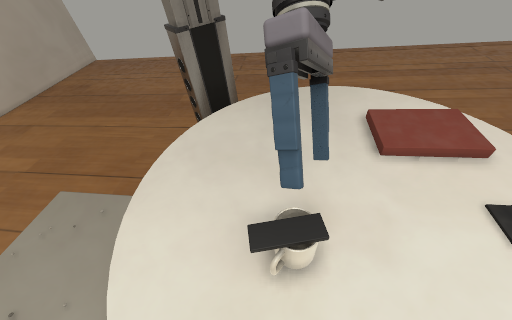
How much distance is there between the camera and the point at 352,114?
2.625 feet

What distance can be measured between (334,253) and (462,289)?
0.223 m

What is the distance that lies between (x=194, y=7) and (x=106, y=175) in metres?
1.134

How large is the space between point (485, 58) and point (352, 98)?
223.1 centimetres

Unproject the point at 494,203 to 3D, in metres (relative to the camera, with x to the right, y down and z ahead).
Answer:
(0.558, 0.102, 0.503)

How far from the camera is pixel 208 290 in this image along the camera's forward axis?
1.402ft

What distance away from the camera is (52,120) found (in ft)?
6.312

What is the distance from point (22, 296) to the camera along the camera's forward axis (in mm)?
872

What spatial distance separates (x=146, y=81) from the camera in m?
2.352

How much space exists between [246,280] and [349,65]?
7.661 ft

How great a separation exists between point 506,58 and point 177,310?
10.440 ft

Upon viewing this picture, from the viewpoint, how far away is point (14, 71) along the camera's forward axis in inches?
84.38

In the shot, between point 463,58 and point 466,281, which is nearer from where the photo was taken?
point 466,281

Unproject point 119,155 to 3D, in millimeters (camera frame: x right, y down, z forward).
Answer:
(-946, -31, 1492)

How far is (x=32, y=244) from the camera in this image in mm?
1035

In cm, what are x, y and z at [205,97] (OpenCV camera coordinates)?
(-23.3, -28.8, 99.1)

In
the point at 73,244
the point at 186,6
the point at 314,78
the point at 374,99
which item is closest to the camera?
the point at 314,78

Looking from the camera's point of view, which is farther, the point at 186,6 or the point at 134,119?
the point at 134,119

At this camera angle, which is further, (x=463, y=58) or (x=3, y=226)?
(x=463, y=58)

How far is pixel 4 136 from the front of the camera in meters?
1.803

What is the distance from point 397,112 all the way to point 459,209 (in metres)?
0.356

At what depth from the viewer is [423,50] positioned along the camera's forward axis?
7.498 feet

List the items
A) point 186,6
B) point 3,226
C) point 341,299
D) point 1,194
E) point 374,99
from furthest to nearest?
point 1,194, point 3,226, point 374,99, point 186,6, point 341,299
